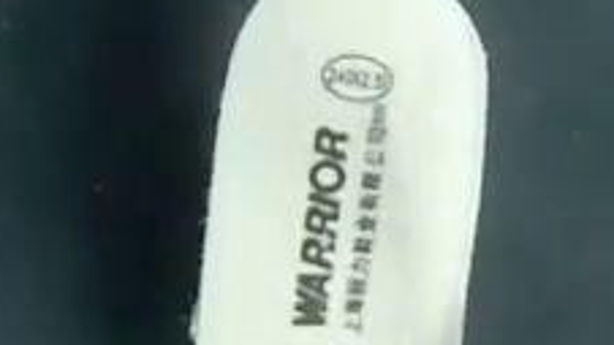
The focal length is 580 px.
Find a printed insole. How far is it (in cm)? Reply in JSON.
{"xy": [343, 256], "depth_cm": 14.3}
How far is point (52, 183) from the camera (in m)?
0.318
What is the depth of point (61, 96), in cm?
30.1
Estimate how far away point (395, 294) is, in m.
0.144
